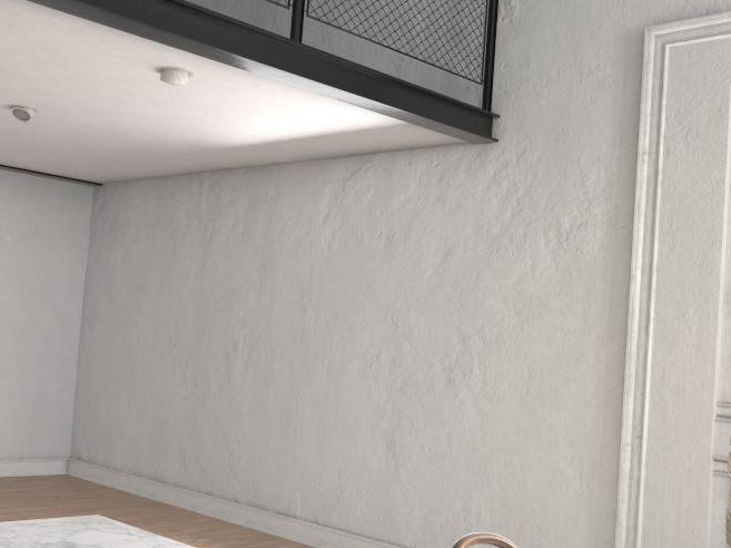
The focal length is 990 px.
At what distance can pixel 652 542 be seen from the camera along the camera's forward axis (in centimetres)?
471

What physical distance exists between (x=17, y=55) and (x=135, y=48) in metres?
0.63

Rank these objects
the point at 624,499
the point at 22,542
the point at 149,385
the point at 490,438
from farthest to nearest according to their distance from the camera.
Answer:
the point at 149,385 → the point at 490,438 → the point at 624,499 → the point at 22,542

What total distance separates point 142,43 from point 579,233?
2395 millimetres

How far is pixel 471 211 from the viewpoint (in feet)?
18.4

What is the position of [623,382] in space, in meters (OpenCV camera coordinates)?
(1.25, 0.53, 4.89)

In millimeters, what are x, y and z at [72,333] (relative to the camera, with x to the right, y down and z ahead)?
(-2477, 504, 8197)

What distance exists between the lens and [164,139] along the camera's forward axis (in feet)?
20.1

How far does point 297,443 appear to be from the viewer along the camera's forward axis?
6352mm

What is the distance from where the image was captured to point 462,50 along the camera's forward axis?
227 inches

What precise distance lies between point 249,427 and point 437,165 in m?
2.24

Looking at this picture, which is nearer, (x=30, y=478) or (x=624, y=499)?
(x=624, y=499)

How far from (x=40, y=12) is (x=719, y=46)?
10.1 ft

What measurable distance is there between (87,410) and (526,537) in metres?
4.29

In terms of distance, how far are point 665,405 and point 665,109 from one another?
142 centimetres

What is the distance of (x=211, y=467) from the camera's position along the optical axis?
6904 mm

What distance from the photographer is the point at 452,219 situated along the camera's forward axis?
18.7 feet

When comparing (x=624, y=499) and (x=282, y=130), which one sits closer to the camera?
(x=624, y=499)

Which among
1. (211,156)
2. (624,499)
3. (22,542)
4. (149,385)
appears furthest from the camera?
(149,385)

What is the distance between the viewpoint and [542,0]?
5434 mm

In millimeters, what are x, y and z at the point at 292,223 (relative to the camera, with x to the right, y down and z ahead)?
(-493, -339, 6598)

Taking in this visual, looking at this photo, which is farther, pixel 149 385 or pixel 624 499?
pixel 149 385

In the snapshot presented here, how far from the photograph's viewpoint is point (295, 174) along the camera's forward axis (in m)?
6.63
